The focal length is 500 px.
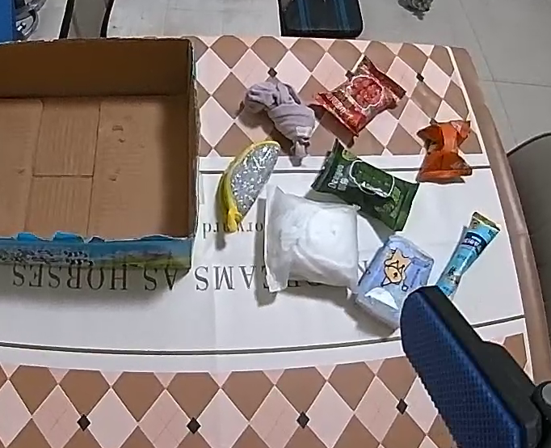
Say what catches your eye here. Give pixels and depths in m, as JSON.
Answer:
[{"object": "cardboard box", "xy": [53, 152], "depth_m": 0.613}]

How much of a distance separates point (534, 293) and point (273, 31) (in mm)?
854

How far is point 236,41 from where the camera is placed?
733mm

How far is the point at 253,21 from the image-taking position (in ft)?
3.801

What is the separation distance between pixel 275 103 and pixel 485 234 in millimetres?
344

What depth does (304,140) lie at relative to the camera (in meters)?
0.657

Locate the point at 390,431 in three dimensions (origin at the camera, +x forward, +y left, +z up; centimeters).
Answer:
(56.2, -14.6, -25.6)

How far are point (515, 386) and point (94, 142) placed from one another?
2.061ft

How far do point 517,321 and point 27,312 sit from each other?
64.5 centimetres

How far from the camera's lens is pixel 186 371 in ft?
1.807

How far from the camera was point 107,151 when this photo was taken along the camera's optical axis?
0.624 m

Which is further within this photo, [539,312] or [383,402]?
[539,312]

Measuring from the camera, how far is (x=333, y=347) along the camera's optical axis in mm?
589

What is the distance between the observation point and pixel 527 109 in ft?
5.877

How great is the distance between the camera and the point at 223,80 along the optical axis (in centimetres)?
70.3

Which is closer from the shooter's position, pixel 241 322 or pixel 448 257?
pixel 241 322

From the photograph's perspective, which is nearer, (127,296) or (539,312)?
(127,296)

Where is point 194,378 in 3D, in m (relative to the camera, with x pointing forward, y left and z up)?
(0.550, 0.088, -0.180)
